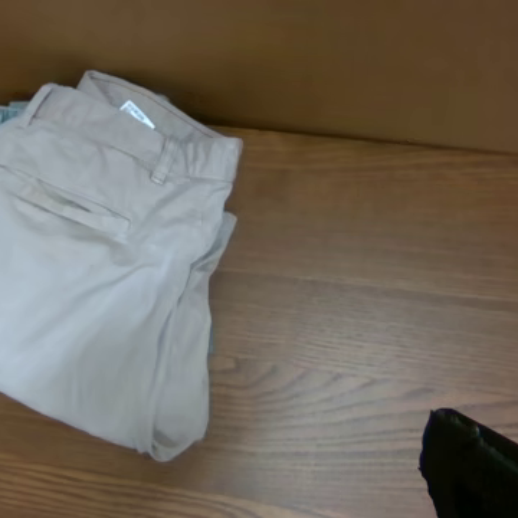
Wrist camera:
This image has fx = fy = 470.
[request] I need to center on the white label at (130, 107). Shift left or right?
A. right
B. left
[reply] B
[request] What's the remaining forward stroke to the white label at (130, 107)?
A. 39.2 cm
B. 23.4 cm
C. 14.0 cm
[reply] A
